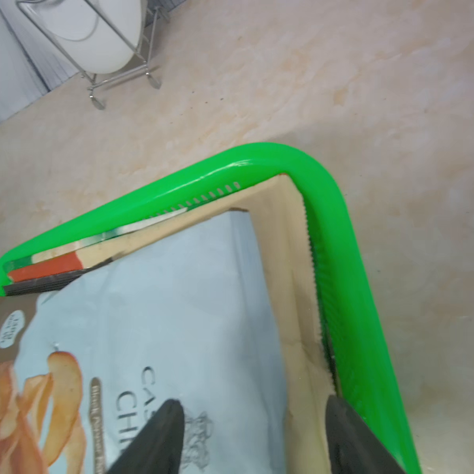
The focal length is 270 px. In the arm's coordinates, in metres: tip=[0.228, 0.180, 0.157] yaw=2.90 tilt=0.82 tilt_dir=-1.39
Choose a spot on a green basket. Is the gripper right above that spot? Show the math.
Green basket: pixel (246, 165)
Spot straight below the gripper: (291, 383)
Gap right in the picture: about -0.031 m
Gap up in the picture: about 0.126 m
Picture right, in the arm's axes = (cos(yaw), sin(yaw)) = (cos(2.90), sin(2.90)) = (-0.971, 0.239)
Picture up, in the arm's axes = (-sin(yaw), cos(yaw)) = (-0.239, -0.971)
Move = gap right * picture right + gap up * picture up = -0.031 * (-0.971, 0.239) + 0.126 * (-0.239, -0.971) = (0.000, -0.130) m
Target = tip + move = (0.228, 0.180) + (0.000, -0.130) = (0.228, 0.050) m
Length of the move = sqrt(0.000^2 + (-0.130)^2) = 0.130 m
Lined up (within 0.02 m)? 0.130 >= 0.02, so no
